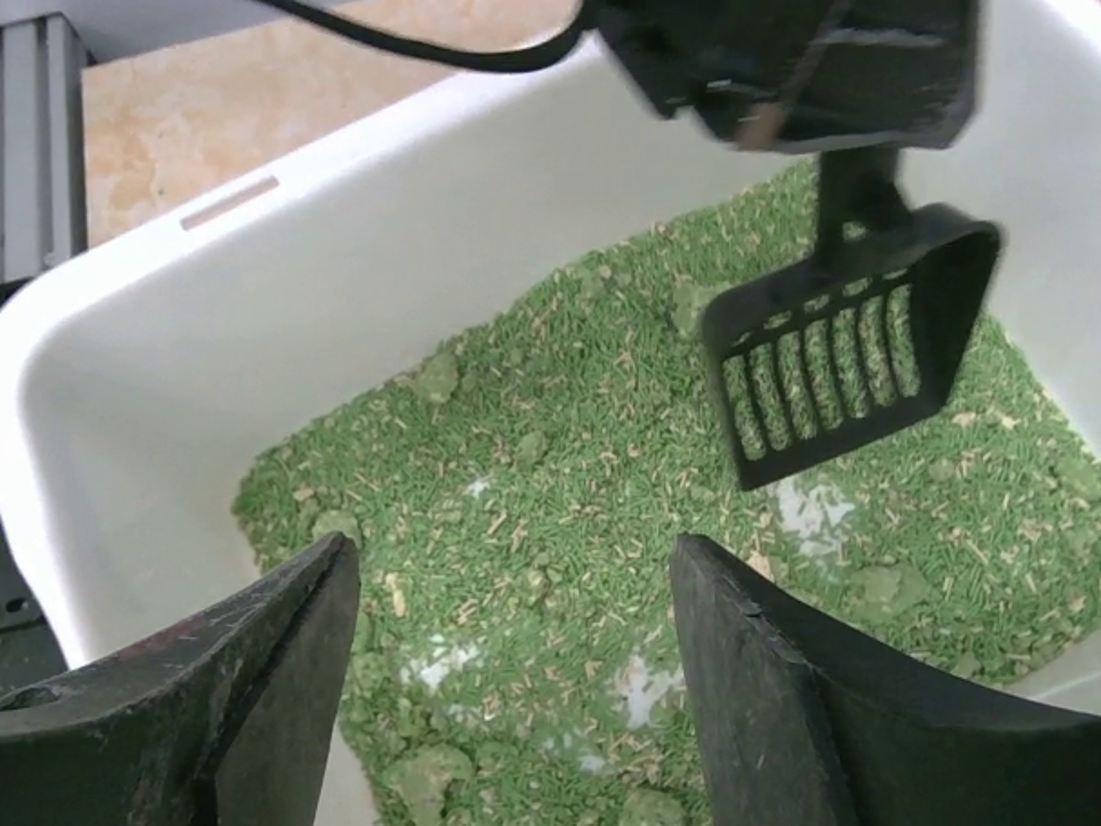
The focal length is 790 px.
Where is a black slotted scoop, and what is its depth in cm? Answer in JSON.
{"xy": [835, 338], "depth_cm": 26.9}
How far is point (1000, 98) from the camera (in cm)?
32.7
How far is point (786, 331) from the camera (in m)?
0.26
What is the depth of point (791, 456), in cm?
29.8
